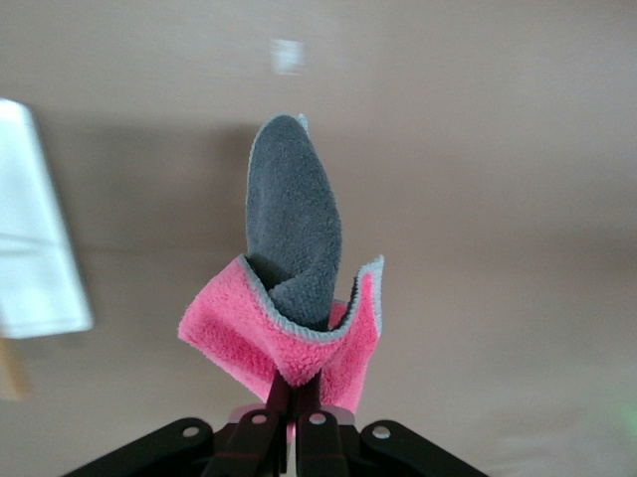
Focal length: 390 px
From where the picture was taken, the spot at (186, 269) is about 17.0 inches away.
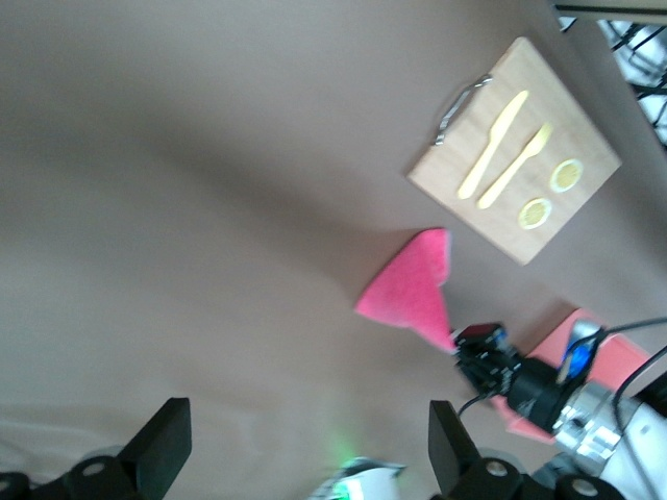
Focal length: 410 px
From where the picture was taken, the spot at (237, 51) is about 18.0 inches away.
